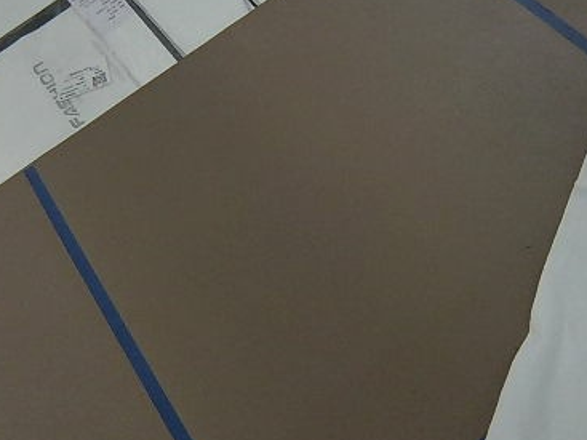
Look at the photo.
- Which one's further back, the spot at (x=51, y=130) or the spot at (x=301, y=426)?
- The spot at (x=51, y=130)
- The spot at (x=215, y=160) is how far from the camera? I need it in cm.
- Around 58.7 centimeters
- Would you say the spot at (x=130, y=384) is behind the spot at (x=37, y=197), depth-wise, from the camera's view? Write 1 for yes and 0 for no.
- 0
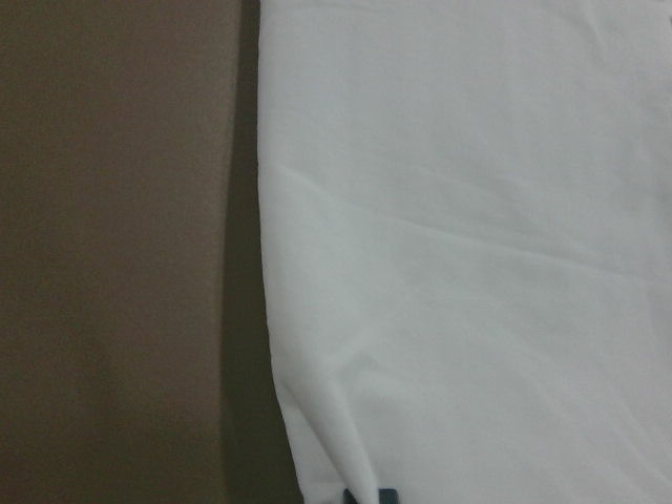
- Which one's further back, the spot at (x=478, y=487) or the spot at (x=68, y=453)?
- The spot at (x=478, y=487)
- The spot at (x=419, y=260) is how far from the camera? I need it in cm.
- Around 20.1 centimeters
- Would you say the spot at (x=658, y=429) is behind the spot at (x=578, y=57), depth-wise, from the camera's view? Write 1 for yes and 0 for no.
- 0
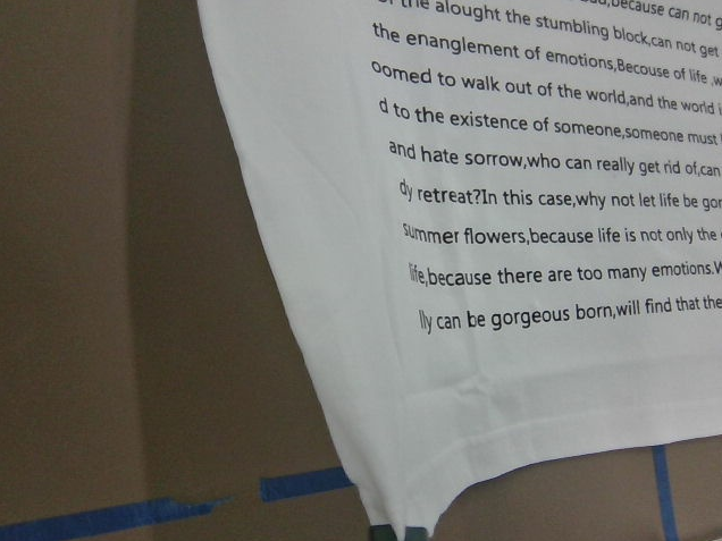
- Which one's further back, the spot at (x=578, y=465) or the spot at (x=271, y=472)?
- The spot at (x=578, y=465)
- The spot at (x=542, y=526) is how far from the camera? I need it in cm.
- Around 27.1 centimeters
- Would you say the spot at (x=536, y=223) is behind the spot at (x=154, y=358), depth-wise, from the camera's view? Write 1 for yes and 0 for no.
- 1
